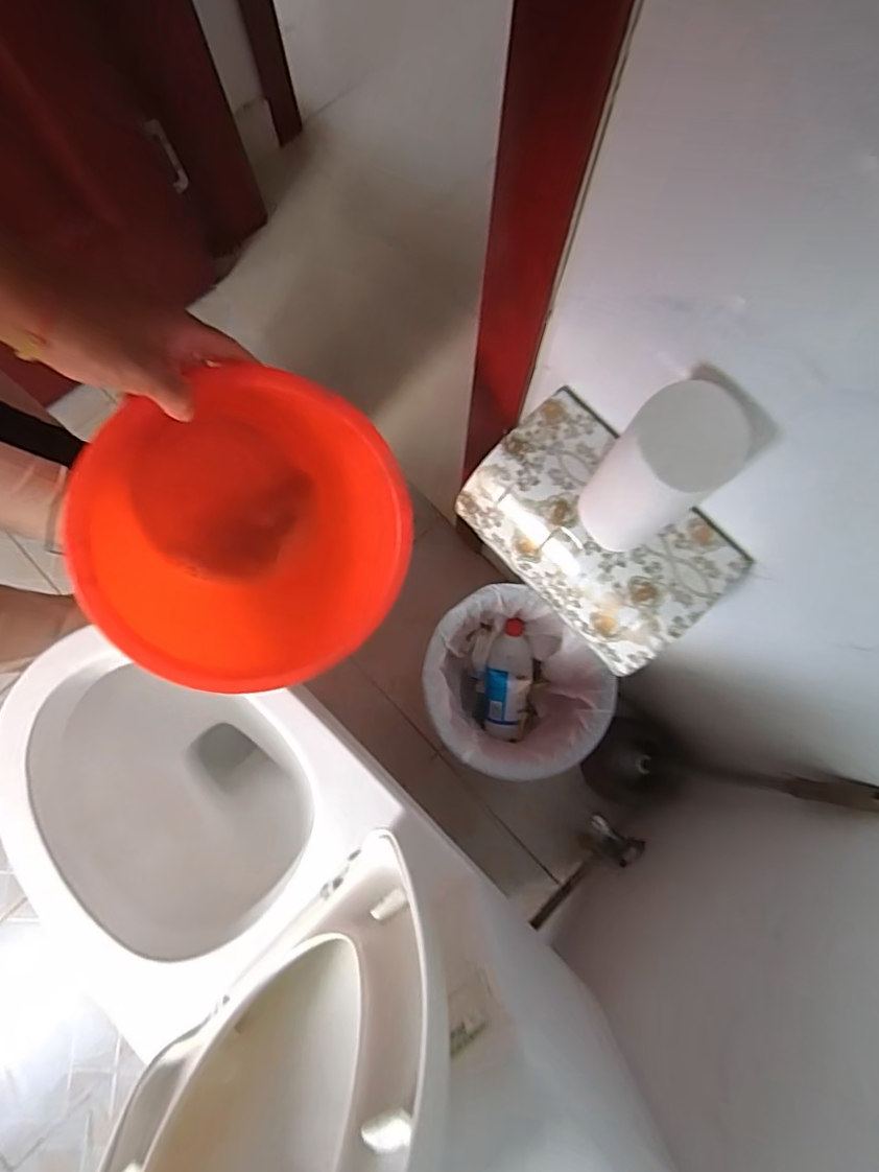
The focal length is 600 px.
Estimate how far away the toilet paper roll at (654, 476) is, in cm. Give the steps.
Endpoints: (580, 526), (740, 403)
Real span ≈ 13.1 cm
Apparent span = √((740 - 580)² + (526 - 403)²) = 202 px
Distance from the camera = focal length × real span / apparent span = 600 × 13.1 / 202 = 38.9 cm
